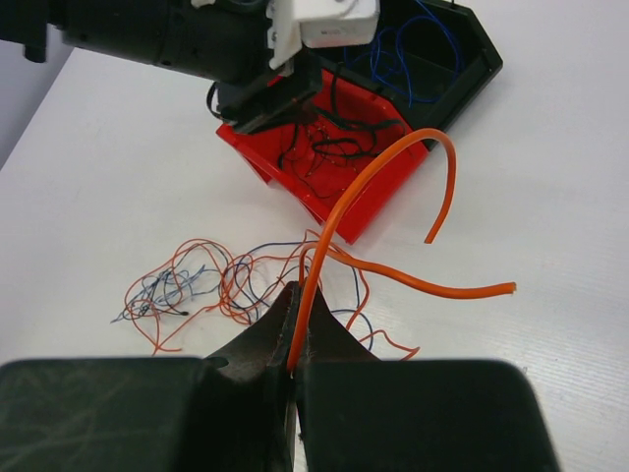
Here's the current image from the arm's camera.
Work out how far point (358, 282) is from the camera's viewpoint. In millimetres, please. Tell me briefly.
Answer:
Relative to the camera, point (358, 282) sits at a depth of 383mm.
Point (228, 140): how much farther than point (399, 378)? In millimetres, please. Tell me briefly.
Answer:
The depth gap between point (399, 378) and the farther point (228, 140) is 366mm.
Kindly provide the distance between point (520, 70) and point (422, 327). In millimetres, please. Tell me briefly.
Answer:
The estimated distance from point (422, 327) to point (520, 70) is 293mm.
Estimate the camera's range to point (456, 75). In millimetres, please. Tell me briefly.
Answer:
Looking through the camera, point (456, 75) is about 416mm away.
Looking at this photo, is point (422, 327) or point (520, 70) farther from where the picture was taken? Tell me briefly.
Answer:
Of point (422, 327) and point (520, 70), the more remote from the camera is point (520, 70).
